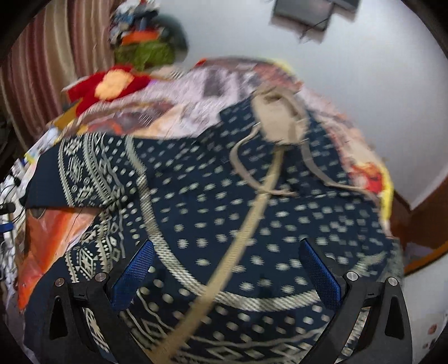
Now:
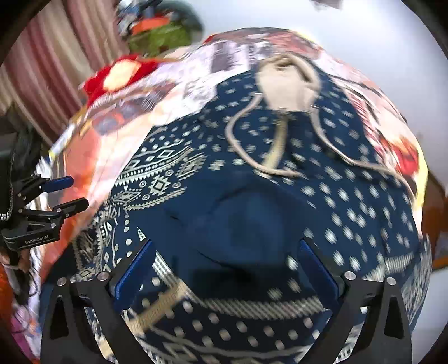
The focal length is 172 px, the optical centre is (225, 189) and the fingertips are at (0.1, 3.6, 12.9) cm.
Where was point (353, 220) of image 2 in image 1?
[336, 228]
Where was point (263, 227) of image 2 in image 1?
[269, 237]
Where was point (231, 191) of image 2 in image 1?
[238, 208]
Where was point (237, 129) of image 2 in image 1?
[240, 155]
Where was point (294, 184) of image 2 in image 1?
[289, 201]
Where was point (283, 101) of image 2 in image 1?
[277, 133]
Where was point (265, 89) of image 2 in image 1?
[261, 120]
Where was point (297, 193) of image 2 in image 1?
[292, 209]
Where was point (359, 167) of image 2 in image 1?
[339, 187]
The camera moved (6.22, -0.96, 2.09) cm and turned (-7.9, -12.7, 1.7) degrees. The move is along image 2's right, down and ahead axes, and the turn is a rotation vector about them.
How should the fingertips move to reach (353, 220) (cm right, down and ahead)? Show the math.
In image 1: (336, 228)
Lens distortion: significant, but it mostly cancels in the depth
With the camera's turn undone = (336, 228) rotated by (7.9, 12.7, -1.7) degrees = (398, 204)
Disparity in x = 398 - 353 = 45 px
Pixels from centre = 398 - 225 = 173 px
Depth = (focal length · move right - pixels from centre · move ahead) / disparity = (172 · 6.22 - 173 · 2.09) / 45 = (1069.84 - 361.57) / 45 = 708.27 / 45 = 15.7 cm
Right of the camera ≈ 14.9 cm
Down from the camera ≈ 3.6 cm
From the fingertips = (right, down, depth) - fingertips = (14.9, 3.6, 15.7) - (0.1, 3.6, 12.9) = (14.8, 0.0, 2.8) cm
Would the fingertips close on that exact spot? no
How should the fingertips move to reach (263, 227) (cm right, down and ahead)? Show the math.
In image 1: (269, 237)
Lens distortion: small
With the camera's turn undone = (269, 237) rotated by (7.9, 12.7, -1.7) degrees = (312, 213)
Disparity in x = 312 - 263 = 49 px
Pixels from centre = 312 - 225 = 87 px
Depth = (focal length · move right - pixels from centre · move ahead) / disparity = (172 · 6.22 - 87 · 2.09) / 49 = (1069.84 - 181.83) / 49 = 888.01 / 49 = 18.1 cm
Right of the camera ≈ 4.1 cm
Down from the camera ≈ 4.2 cm
From the fingertips = (right, down, depth) - fingertips = (4.1, 4.2, 18.1) - (0.1, 3.6, 12.9) = (4.0, 0.6, 5.2) cm
Would the fingertips close on that exact spot? no
